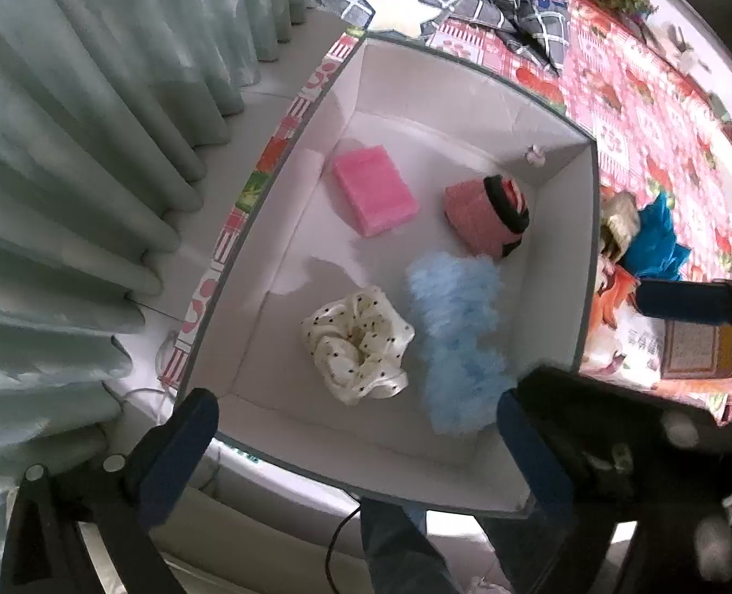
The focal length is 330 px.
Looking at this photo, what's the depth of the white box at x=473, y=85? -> 214 millimetres
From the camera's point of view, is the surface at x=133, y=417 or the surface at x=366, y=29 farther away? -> The surface at x=133, y=417
